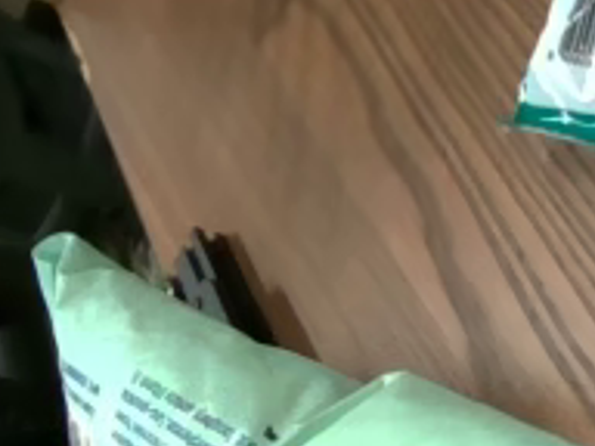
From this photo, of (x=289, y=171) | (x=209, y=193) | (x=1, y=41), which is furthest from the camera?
(x=1, y=41)

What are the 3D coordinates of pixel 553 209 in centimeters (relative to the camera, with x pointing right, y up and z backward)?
(9.5, 0.5, -36.8)

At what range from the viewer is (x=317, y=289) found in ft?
1.584

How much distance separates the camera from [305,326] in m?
0.485

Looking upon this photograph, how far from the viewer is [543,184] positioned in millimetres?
376

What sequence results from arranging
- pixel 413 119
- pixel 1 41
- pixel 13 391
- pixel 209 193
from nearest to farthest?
pixel 13 391
pixel 413 119
pixel 209 193
pixel 1 41

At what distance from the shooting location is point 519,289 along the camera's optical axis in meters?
0.372

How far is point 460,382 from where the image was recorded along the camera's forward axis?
0.386 m

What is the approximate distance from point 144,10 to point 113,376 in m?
0.652

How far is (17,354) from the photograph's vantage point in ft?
1.182

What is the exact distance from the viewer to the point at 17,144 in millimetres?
1949

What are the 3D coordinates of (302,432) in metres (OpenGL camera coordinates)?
(0.001, -0.020, -0.094)

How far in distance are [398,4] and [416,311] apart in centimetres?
15.3

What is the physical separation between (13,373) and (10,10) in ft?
5.706

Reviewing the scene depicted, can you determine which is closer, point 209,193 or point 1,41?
point 209,193

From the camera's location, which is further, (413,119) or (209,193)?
(209,193)

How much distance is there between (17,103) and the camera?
194.4 centimetres

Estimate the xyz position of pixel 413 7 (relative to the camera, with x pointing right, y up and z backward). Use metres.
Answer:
(0.055, 0.098, -0.473)

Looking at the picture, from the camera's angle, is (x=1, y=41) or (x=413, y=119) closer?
(x=413, y=119)

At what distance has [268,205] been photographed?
1.769 feet

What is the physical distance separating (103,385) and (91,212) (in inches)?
79.28

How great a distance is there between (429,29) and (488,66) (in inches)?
1.92

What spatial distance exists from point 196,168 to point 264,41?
87 millimetres
